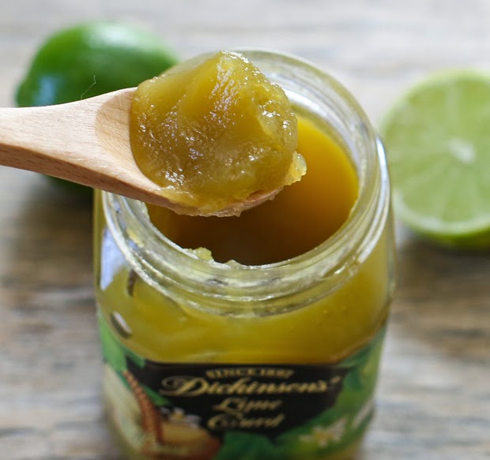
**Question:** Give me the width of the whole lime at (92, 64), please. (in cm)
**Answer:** 5.1

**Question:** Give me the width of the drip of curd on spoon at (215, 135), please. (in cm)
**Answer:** 3.8

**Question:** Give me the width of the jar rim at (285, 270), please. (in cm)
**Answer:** 6.4

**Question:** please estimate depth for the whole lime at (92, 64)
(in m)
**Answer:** 0.363

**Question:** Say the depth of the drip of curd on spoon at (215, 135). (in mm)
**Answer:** 275

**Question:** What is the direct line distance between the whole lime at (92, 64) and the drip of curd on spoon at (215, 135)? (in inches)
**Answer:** 4.0

